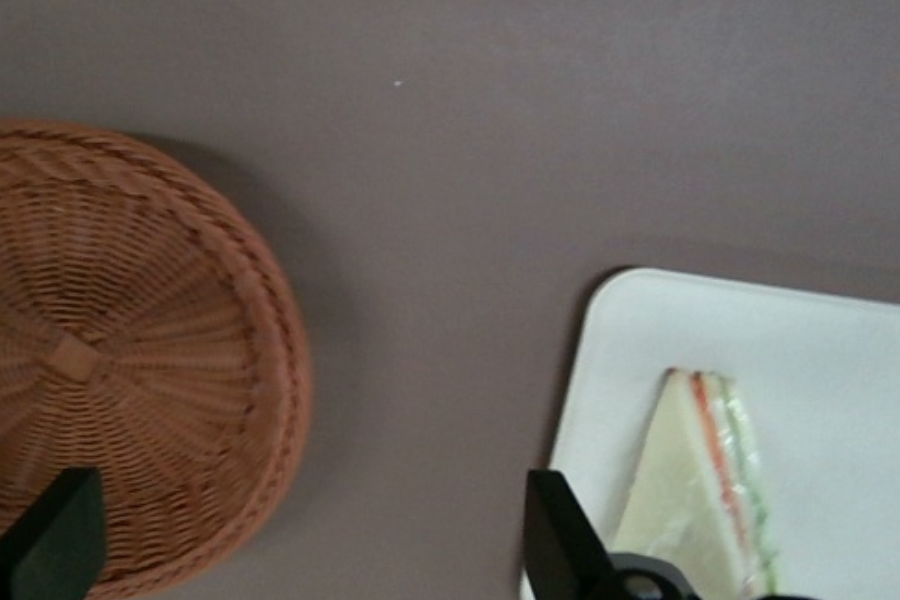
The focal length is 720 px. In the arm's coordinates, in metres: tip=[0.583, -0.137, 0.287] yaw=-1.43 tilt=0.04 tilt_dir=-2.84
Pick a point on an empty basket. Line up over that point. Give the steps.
Empty basket: pixel (56, 350)
Where the gripper would land: (347, 234)
Offset right in the image ≈ -0.181 m
Offset up in the image ≈ -0.066 m
Image right, in the arm's axes = (cos(yaw), sin(yaw)) = (cos(-1.43), sin(-1.43)) = (0.140, -0.990)
Image up, in the arm's axes = (-sin(yaw), cos(yaw)) = (0.990, 0.140)
Move = offset right × image right + offset up × image up = -0.181 × (0.140, -0.990) + (-0.066) × (0.990, 0.140) = (-0.091, 0.170) m
New position = tip + move = (0.583, -0.137) + (-0.091, 0.170) = (0.492, 0.033) m
Length of the move = √((-0.091)² + 0.170²) = 0.193 m
Lined up to begin with (within 0.02 m)? 0.193 ≥ 0.02, so no
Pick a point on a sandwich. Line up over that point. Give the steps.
Sandwich: pixel (704, 487)
Where the gripper would land: (347, 234)
Offset right in the image ≈ 0.213 m
Offset up in the image ≈ -0.149 m
Image right, in the arm's axes = (cos(yaw), sin(yaw)) = (cos(-1.43), sin(-1.43)) = (0.140, -0.990)
Image up, in the arm's axes = (-sin(yaw), cos(yaw)) = (0.990, 0.140)
Move = offset right × image right + offset up × image up = 0.213 × (0.140, -0.990) + (-0.149) × (0.990, 0.140) = (-0.118, -0.232) m
New position = tip + move = (0.583, -0.137) + (-0.118, -0.232) = (0.465, -0.369) m
Length of the move = √((-0.118)² + (-0.232)²) = 0.260 m
Lined up to begin with (within 0.02 m)? 0.260 ≥ 0.02, so no
